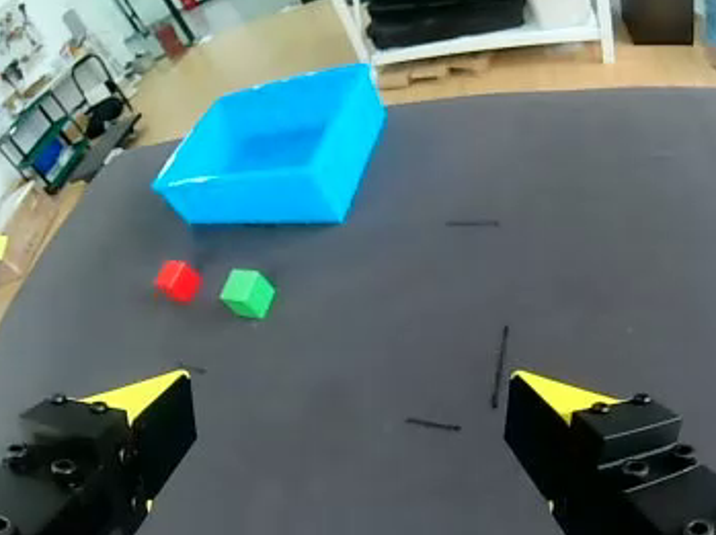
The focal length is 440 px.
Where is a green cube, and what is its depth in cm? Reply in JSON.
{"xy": [245, 296], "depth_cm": 34.8}
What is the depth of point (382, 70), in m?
1.977
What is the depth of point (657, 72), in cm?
135.6
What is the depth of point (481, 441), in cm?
23.3
